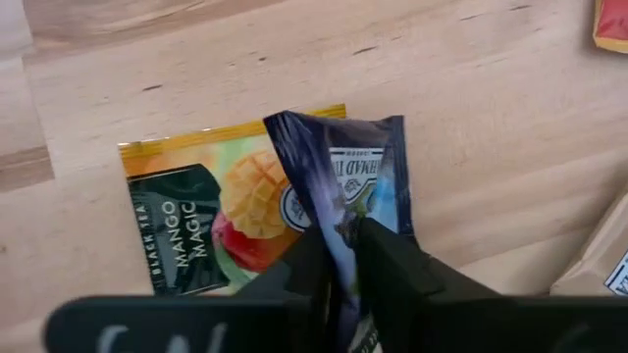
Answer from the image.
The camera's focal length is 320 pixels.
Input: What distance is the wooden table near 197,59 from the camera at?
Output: 11.5 cm
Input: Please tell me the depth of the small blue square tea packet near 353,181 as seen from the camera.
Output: 9.7 cm
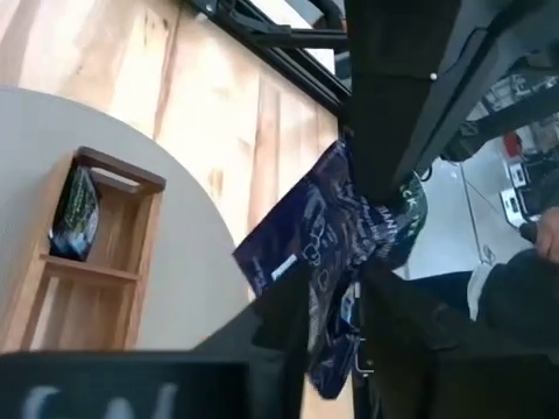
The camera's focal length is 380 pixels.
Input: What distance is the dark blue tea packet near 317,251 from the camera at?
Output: 12.7 cm
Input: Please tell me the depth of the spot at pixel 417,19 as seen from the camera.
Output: 9.4 cm
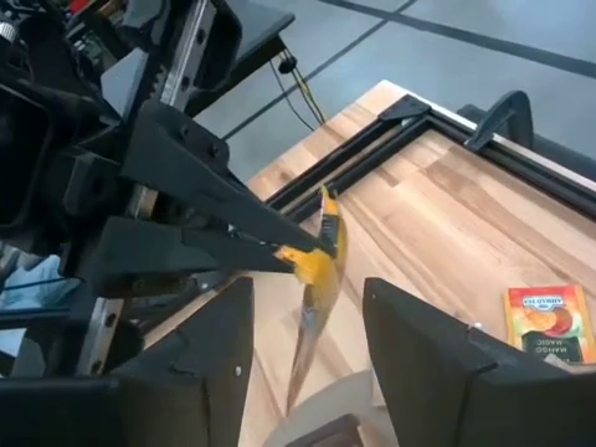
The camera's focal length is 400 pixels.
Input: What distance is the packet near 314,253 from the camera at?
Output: 13.8 cm
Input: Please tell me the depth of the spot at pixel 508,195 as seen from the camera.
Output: 49.0 cm
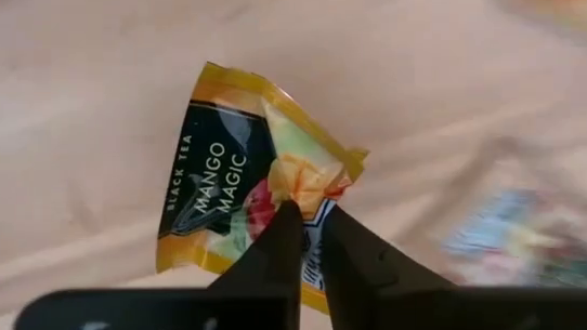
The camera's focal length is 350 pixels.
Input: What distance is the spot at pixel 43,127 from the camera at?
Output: 12.2 cm
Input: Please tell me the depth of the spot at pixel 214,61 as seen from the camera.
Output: 12.0 cm
